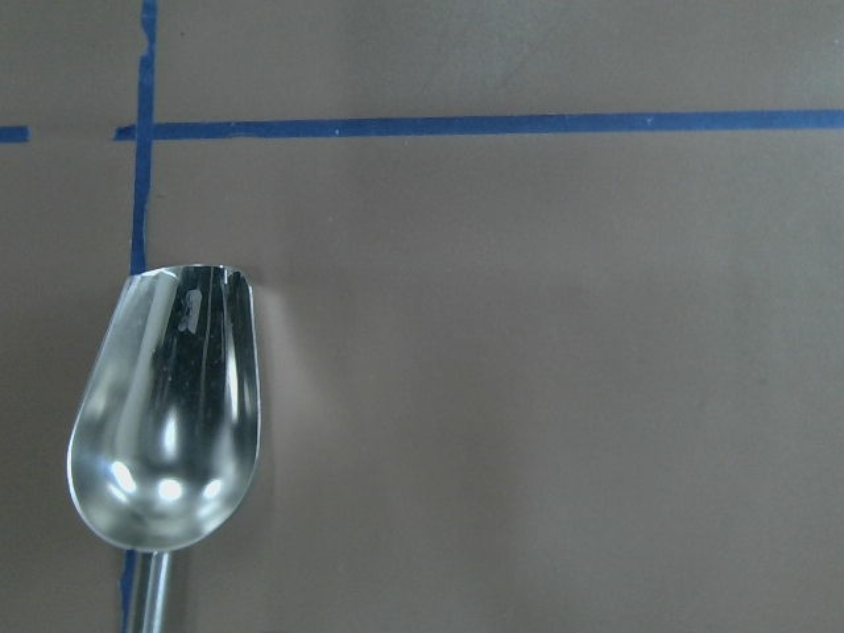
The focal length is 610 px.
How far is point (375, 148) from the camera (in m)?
0.340
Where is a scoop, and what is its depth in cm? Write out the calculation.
Pixel: (162, 451)
Opposite edges: (78, 416), (253, 471)
Apparent span = sqrt((253 - 78)^2 + (471 - 416)^2) = 183 px
Actual span ≈ 9.5 cm
Distance from the camera = focal length * actual span / apparent span = 610 * 9.5 / 183 = 31.7 cm
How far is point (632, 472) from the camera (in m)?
0.323
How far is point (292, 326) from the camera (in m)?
0.341
